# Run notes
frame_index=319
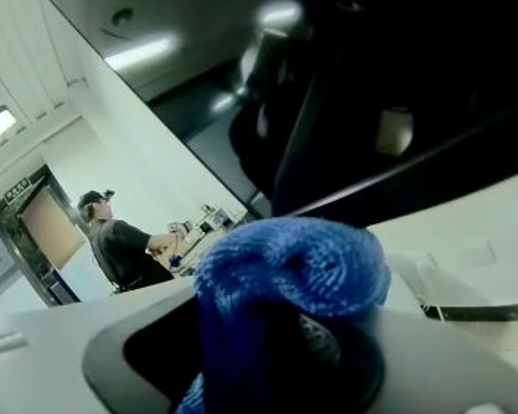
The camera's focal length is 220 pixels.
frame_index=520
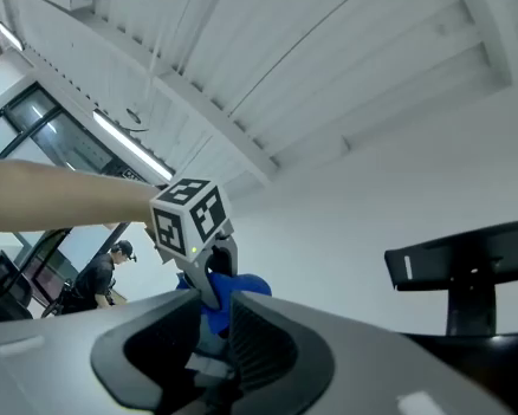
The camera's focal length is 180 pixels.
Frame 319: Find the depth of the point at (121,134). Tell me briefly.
1.9 m.

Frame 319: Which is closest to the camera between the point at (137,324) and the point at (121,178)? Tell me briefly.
That would be the point at (137,324).

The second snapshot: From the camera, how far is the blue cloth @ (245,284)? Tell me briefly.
I'd say 0.3 m.

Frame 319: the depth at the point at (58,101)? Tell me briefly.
Approximately 1.6 m.

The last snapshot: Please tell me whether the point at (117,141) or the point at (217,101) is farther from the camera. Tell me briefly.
I'd go with the point at (117,141).

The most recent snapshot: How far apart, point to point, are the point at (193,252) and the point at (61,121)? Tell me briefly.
The distance is about 4.0 m.

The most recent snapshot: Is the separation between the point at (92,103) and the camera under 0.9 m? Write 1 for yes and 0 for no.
0

